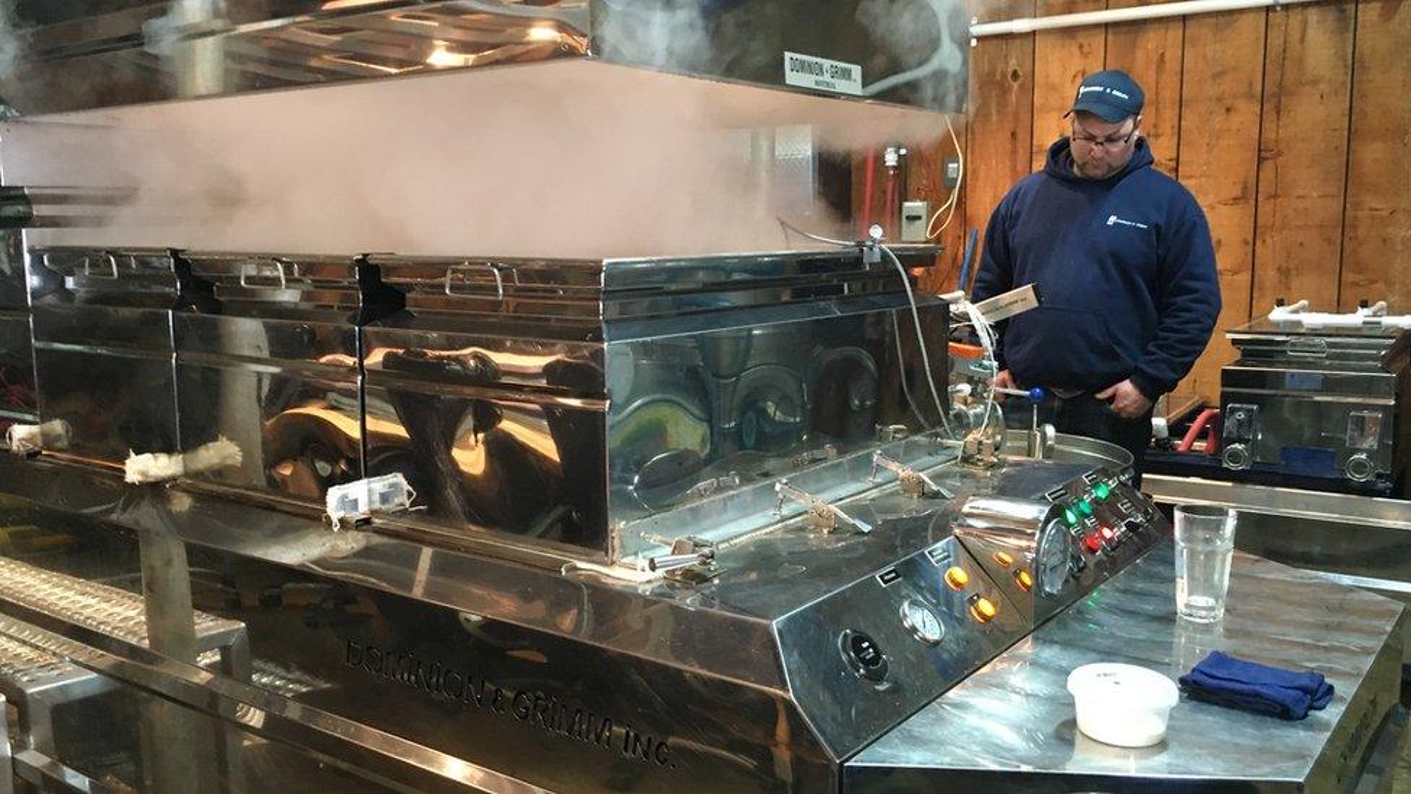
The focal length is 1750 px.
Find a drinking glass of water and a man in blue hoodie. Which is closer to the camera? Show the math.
Drinking glass of water: pixel (1203, 561), depth ≈ 240.0 cm
Man in blue hoodie: pixel (1103, 272), depth ≈ 372.2 cm
Compare the depths: 240.0 < 372.2
Answer: drinking glass of water
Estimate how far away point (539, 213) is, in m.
2.746
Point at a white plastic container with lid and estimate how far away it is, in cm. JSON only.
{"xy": [1122, 703], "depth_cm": 200.0}
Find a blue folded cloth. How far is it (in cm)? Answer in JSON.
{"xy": [1257, 687], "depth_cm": 208.8}
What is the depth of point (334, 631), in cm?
242.6
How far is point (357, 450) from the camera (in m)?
2.506
